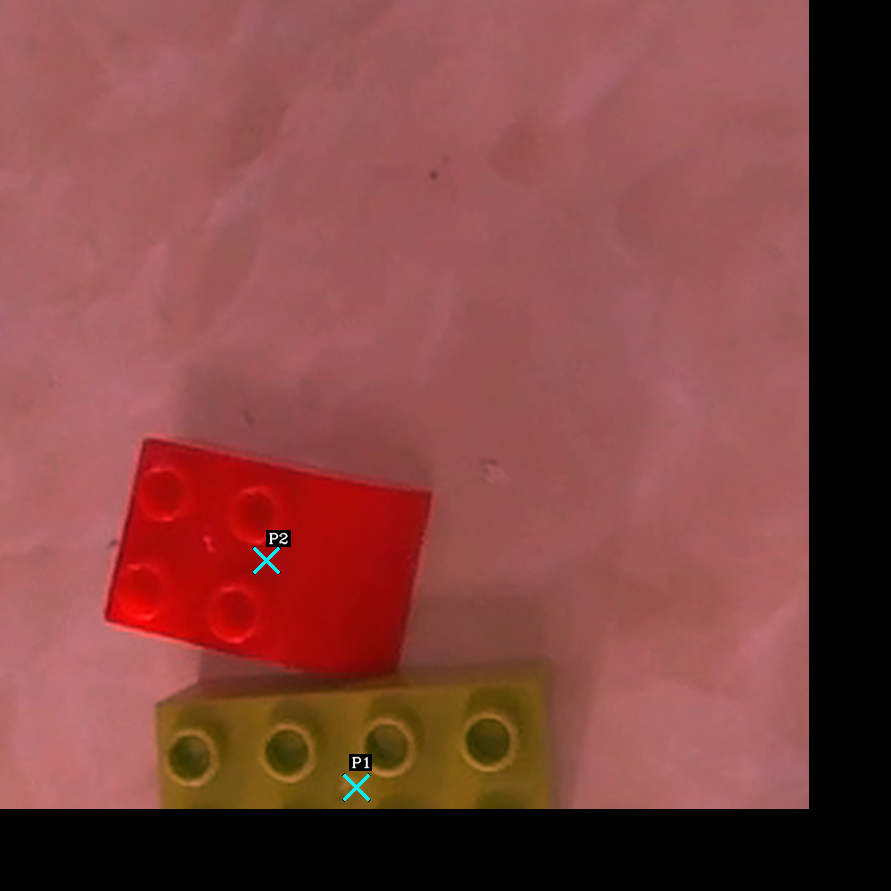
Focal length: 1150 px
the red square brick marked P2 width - 31 millimeters.
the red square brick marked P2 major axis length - 50 millimeters.
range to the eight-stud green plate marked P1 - 180 millimeters.
